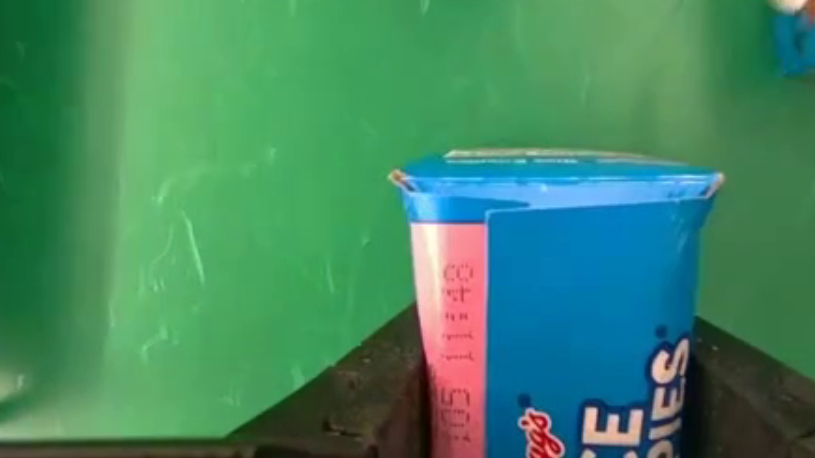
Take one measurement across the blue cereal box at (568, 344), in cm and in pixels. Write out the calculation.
Physical size ≈ 3.4 cm
Edges: (423, 344), (690, 344)
Apparent size = 690 - 423 = 267 px
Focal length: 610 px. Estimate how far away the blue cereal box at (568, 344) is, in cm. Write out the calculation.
Depth = focal length · physical size / apparent size = 610 · 3.4 / 267 = 7.8 cm
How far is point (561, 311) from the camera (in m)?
0.074
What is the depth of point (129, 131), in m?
0.214
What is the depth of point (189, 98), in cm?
21.1
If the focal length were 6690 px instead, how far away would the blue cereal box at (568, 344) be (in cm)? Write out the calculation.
Depth = focal length · physical size / apparent size = 6690 · 3.4 / 267 = 85.2 cm
